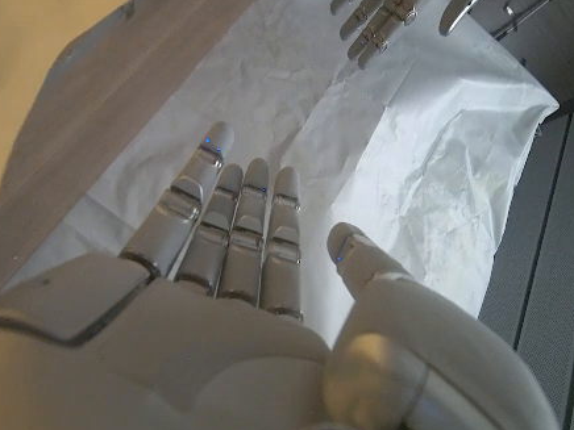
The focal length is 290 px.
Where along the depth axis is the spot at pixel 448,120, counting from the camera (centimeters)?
72.6 cm
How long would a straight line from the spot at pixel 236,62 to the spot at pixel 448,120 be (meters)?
0.496 m
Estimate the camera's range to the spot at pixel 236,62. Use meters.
0.596 m
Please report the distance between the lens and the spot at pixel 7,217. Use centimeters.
30.3 cm
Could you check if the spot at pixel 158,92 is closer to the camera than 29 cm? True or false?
false
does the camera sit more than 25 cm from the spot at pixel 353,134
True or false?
true
